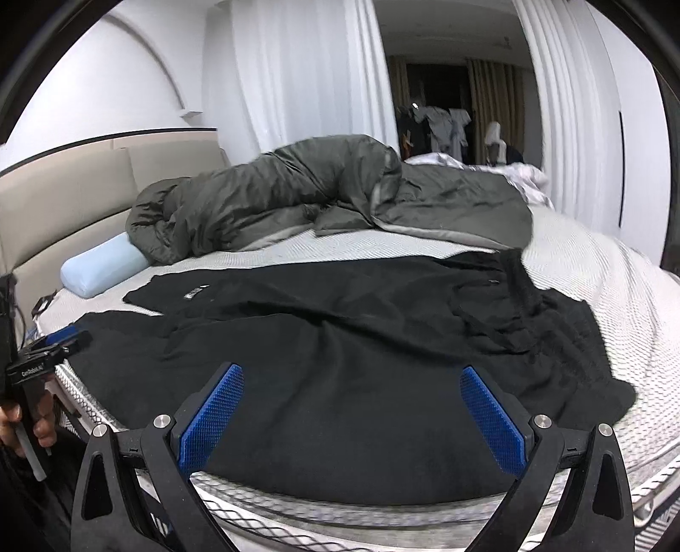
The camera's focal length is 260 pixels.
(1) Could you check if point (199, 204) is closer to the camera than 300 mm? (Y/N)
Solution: N
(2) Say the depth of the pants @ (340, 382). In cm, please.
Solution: 22.1 cm.
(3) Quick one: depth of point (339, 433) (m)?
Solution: The depth is 0.178 m.
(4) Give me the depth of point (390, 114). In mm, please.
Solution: It's about 1436 mm away.
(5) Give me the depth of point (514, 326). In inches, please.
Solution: Roughly 10.1 in.
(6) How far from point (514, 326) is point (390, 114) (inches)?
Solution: It comes to 66.3 in.
